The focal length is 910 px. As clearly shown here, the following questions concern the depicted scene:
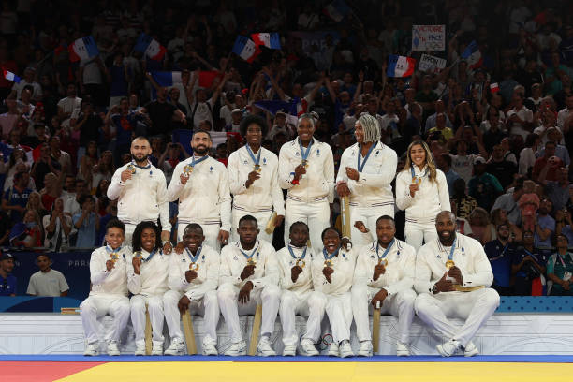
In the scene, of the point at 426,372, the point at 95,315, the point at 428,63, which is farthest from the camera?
the point at 428,63

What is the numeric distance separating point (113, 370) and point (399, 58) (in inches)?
325

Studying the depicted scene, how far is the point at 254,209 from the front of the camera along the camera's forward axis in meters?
10.8

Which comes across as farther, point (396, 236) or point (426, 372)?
point (396, 236)

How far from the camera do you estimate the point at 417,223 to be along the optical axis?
10633 mm

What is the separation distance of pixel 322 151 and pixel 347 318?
2.16 metres

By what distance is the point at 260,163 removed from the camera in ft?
36.0

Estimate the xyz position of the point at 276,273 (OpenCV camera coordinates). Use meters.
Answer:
(-0.11, 0.94, 10.27)

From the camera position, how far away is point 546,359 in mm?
9359

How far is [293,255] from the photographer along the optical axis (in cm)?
1037

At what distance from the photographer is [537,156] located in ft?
47.3

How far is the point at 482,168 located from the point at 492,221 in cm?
130

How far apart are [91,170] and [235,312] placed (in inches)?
233

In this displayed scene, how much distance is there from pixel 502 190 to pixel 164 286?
585 cm

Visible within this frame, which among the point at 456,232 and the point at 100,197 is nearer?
the point at 456,232

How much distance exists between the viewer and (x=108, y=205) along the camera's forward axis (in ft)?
44.9

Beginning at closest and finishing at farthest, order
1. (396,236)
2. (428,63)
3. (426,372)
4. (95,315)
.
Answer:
(426,372)
(95,315)
(396,236)
(428,63)

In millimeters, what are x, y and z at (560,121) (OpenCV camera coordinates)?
(4612, -1175, 15250)

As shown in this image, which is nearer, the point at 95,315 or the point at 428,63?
the point at 95,315

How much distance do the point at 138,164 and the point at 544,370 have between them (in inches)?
205

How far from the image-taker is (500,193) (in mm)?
13680

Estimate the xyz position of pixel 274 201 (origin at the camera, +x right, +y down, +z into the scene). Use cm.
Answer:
(-14, 13, 1089)

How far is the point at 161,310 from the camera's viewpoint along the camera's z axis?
33.1 ft
